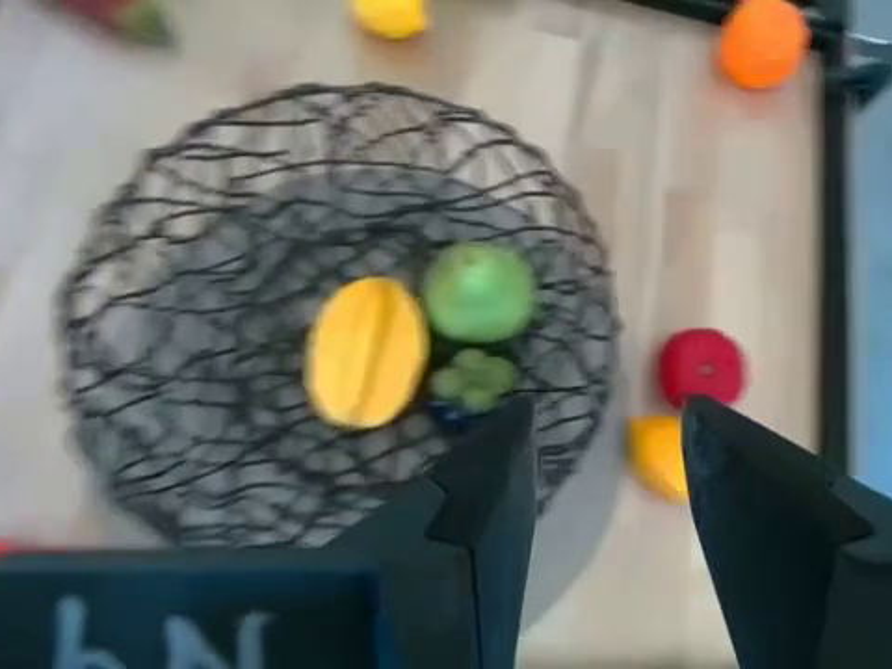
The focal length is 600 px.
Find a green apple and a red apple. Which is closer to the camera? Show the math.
Green apple: pixel (478, 285), depth: about 38.7 cm
Red apple: pixel (701, 361), depth: about 44.5 cm
Depths: 38.7 < 44.5
Closer to the camera: green apple
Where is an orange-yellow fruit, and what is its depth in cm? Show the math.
Pixel: (367, 341)
Edge pixels: (367, 277), (367, 426)
Span in pixels = 426 - 277 = 149 px
Physical span: about 9.9 cm
Distance = focal length * physical span / span in pixels = 600 * 9.9 / 149 = 39.9 cm
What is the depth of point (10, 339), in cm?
41.7
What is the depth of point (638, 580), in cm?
44.5
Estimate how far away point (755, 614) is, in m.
0.07
